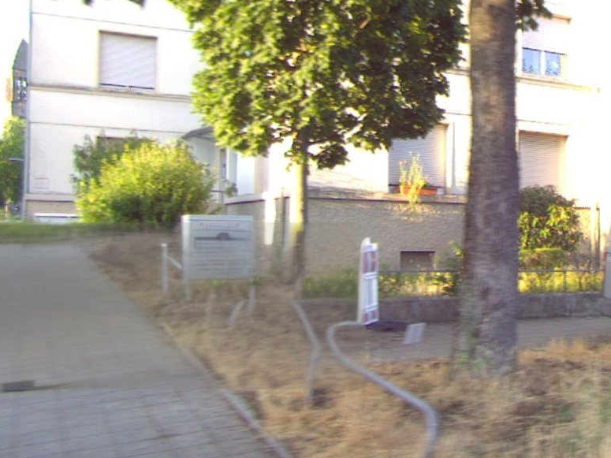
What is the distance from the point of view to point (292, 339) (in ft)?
27.2

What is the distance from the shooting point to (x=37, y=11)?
24.4m

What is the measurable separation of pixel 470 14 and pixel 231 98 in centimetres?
638

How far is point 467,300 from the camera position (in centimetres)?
641

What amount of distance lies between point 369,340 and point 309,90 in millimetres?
4564

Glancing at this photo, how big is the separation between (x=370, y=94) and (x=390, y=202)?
18.4ft

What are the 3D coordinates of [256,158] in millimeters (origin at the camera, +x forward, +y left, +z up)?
(20790, 1189, 1761)

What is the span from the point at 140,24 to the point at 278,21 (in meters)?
14.9

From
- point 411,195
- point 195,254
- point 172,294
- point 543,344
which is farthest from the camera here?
point 411,195

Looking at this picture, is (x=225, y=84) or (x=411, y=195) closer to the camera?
(x=225, y=84)

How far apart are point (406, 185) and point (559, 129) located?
4845 mm

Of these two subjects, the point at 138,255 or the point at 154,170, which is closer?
the point at 138,255

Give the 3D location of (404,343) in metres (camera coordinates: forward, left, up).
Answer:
(8.33, -1.06, -1.18)

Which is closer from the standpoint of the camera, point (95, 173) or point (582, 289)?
point (582, 289)

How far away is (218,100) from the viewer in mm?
12470

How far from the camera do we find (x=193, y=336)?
26.6 ft

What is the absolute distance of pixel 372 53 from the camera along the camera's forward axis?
40.6 ft

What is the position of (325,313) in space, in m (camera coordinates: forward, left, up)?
(8.92, -0.24, -0.91)

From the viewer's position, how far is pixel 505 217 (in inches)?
251

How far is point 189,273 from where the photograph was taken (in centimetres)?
802

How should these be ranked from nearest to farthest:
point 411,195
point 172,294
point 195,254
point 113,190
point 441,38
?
point 195,254, point 172,294, point 441,38, point 113,190, point 411,195

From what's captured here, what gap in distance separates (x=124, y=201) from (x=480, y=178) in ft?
32.6

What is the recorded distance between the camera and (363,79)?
47.4 ft
